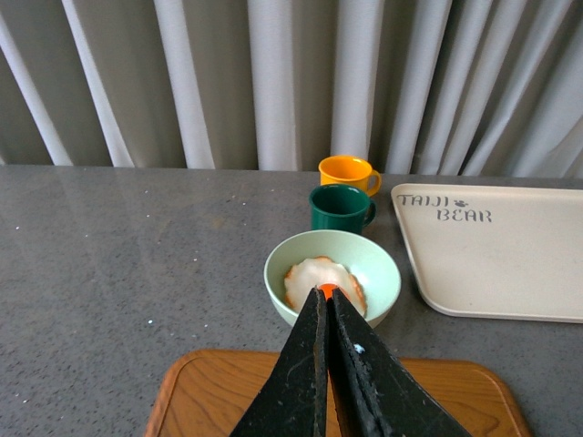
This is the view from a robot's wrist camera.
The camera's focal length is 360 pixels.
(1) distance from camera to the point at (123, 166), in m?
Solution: 0.655
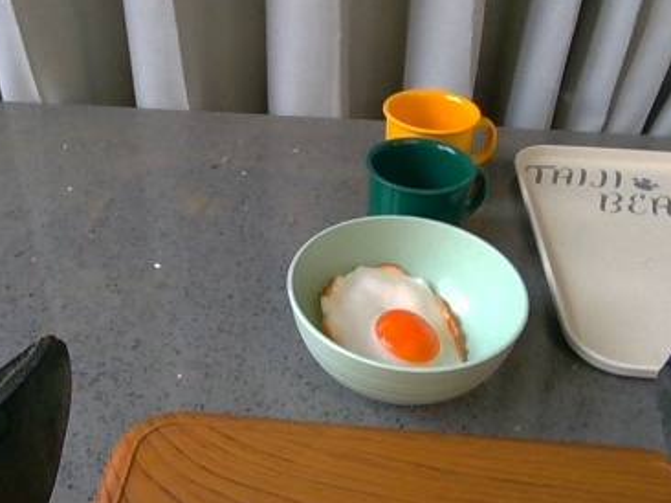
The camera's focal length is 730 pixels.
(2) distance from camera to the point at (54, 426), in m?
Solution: 0.094
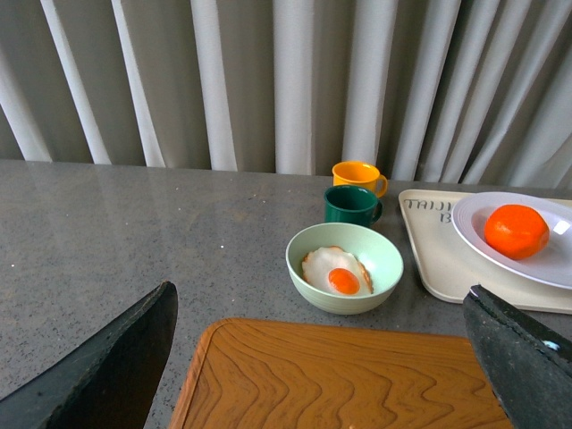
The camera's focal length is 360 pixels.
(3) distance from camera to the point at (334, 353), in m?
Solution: 0.337
